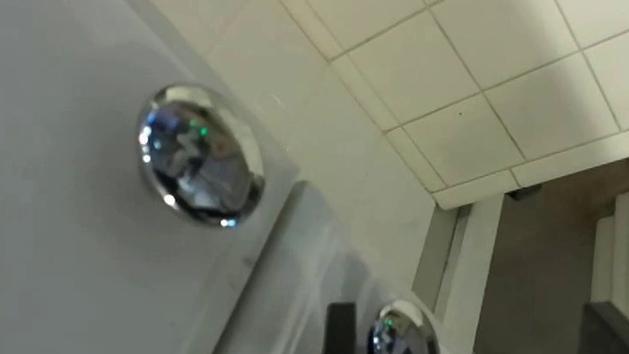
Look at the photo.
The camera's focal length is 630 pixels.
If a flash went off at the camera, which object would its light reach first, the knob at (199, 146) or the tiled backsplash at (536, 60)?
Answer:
the knob
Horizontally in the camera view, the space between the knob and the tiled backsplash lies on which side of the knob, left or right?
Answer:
right
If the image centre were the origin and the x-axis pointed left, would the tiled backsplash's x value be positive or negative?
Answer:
negative
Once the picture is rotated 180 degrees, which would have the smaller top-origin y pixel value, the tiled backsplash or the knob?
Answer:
the knob
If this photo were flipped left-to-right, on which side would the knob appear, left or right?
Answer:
right
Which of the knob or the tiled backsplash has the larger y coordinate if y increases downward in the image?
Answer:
the knob
